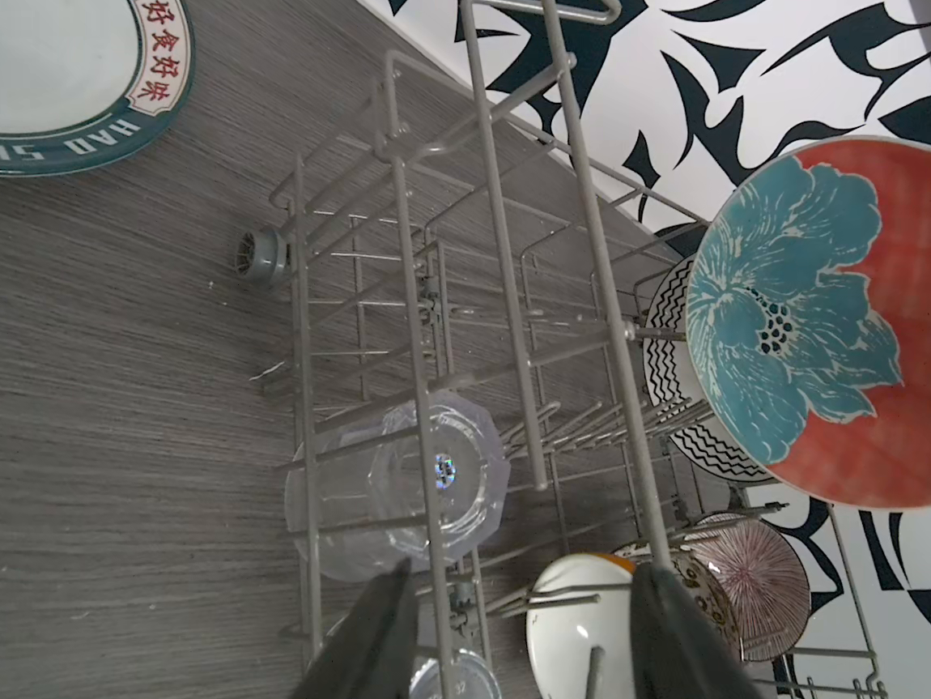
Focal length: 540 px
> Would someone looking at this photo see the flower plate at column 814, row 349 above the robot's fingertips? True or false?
True.
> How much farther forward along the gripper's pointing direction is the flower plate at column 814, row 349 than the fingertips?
Close to 10.1 inches.
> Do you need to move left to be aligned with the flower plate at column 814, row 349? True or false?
False.
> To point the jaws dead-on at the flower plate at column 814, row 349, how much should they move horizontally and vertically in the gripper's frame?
Move the gripper 8.2 inches to the right and 4.4 inches down.
